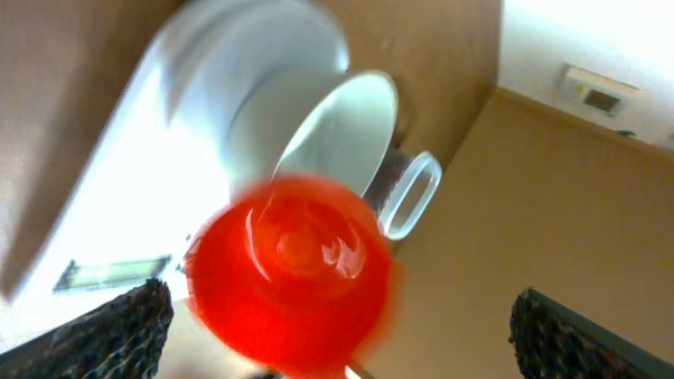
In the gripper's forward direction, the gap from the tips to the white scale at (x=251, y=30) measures 0.116 meters.
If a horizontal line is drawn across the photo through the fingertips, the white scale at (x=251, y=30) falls above it.
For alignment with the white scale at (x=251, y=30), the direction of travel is left.
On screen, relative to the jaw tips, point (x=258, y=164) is higher.
